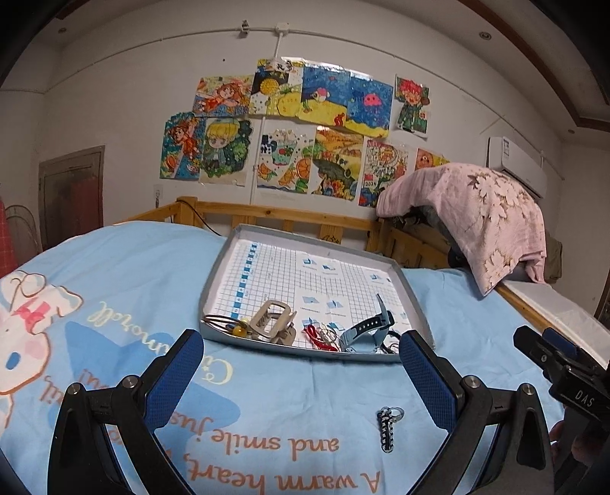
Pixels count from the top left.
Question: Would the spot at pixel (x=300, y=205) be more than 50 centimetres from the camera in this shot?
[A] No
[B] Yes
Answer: B

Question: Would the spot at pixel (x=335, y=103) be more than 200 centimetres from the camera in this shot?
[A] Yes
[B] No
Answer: B

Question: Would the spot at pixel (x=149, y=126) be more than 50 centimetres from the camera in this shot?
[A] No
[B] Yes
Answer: B

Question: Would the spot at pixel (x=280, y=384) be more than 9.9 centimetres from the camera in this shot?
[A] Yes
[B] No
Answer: A

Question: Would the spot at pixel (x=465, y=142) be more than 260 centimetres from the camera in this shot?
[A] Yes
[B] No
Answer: B

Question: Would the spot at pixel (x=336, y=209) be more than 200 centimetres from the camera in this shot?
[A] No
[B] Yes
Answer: A

